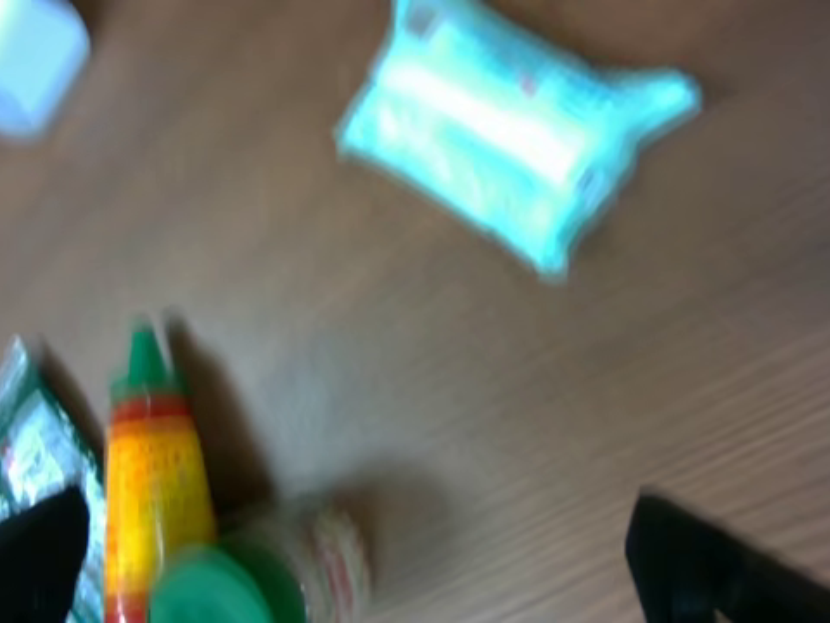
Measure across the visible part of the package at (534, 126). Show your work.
Actual size ≈ 10.9 cm
Endpoints: (389, 38), (622, 180)
Size in pixels = √((622 - 389)² + (180 - 38)²) = 273 px
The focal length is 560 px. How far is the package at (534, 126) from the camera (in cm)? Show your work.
Distance = focal length × actual size / size in pixels = 560 × 10.9 / 273 = 22.4 cm
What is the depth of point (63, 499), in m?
0.088
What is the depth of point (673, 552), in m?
0.080
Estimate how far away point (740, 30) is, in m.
0.205
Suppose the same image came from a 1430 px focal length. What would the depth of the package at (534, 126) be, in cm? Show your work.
Distance = focal length × actual size / size in pixels = 1430 × 10.9 / 273 = 57.1 cm
